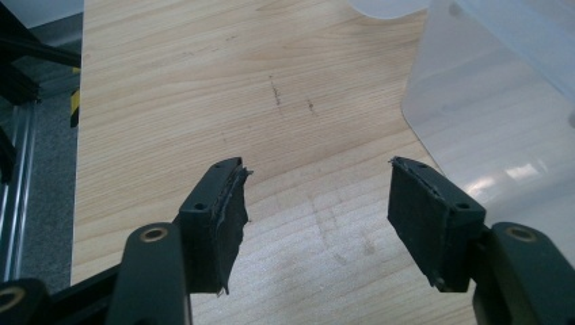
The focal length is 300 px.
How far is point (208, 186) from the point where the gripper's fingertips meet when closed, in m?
0.044

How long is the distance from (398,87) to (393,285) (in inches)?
5.07

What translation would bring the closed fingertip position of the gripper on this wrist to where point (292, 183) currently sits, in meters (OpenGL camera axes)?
(-0.007, -0.011, -0.068)

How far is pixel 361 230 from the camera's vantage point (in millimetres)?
161

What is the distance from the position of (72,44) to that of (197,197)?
155.7cm

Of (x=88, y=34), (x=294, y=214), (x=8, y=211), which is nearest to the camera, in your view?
(x=294, y=214)

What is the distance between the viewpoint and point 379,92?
0.665 feet

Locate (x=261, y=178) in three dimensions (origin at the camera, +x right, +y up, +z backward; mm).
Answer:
(-17, -10, -184)

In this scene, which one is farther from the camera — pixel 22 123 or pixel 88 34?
pixel 22 123

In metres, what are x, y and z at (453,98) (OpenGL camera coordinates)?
(0.078, 0.030, -0.138)

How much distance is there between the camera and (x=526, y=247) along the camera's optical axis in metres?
0.061

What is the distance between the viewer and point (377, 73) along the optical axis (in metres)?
0.211

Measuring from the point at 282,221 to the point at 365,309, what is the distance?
0.202 feet

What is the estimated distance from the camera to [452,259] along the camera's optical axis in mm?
73

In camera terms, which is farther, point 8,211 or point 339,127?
point 8,211

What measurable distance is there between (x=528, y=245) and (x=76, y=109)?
131.4 cm

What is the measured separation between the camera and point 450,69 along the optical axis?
0.133 meters

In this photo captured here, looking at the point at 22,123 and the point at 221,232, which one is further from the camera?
the point at 22,123

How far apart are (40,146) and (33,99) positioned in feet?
0.759

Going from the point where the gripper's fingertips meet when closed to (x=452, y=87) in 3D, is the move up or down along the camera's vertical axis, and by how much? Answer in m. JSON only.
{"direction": "up", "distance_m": 0.037}

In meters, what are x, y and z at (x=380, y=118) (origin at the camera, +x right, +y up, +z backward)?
(0.061, 0.028, -0.193)

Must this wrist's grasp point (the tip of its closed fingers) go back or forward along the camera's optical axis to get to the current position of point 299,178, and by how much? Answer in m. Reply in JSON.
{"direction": "forward", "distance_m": 0.069}

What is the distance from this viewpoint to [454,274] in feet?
0.243

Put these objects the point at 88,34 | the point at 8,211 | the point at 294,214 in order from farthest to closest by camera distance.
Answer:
the point at 8,211
the point at 88,34
the point at 294,214

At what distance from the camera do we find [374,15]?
0.236 meters

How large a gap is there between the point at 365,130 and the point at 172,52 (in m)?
0.174

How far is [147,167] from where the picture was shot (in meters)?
0.198
